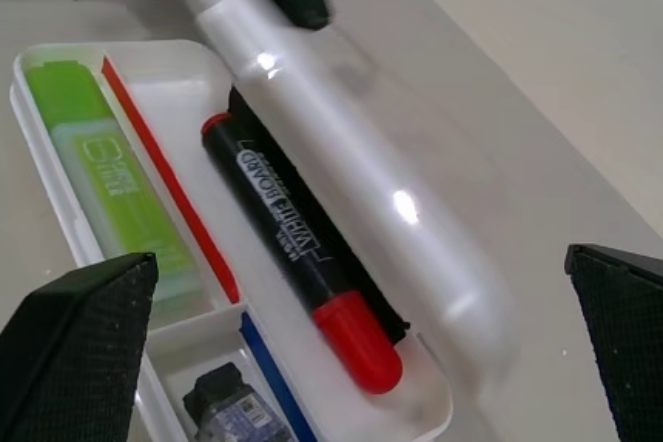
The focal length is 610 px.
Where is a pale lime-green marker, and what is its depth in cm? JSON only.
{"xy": [130, 221], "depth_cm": 21.6}
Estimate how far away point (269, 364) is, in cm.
21.2
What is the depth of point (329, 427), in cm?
21.0
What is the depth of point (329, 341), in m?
0.23
